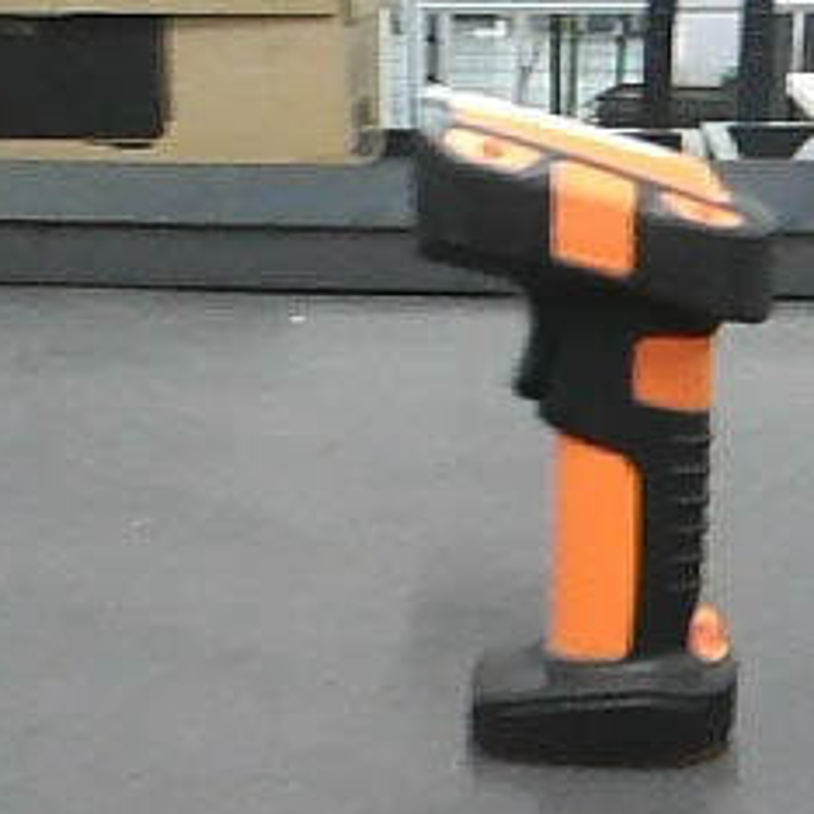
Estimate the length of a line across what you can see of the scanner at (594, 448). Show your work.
Real span ≈ 17.5 cm
Opposite edges: (594, 130), (594, 760)
Span in the image = 760 - 130 = 630 px
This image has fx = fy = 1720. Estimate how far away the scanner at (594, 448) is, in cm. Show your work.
Distance from the camera = focal length × real span / span in the image = 1720 × 17.5 / 630 = 47.8 cm
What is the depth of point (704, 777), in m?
0.485
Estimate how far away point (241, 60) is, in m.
1.064
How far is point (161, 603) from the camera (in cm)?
60.7
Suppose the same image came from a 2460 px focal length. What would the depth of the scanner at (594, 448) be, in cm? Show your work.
Distance from the camera = focal length × real span / span in the image = 2460 × 17.5 / 630 = 68.3 cm
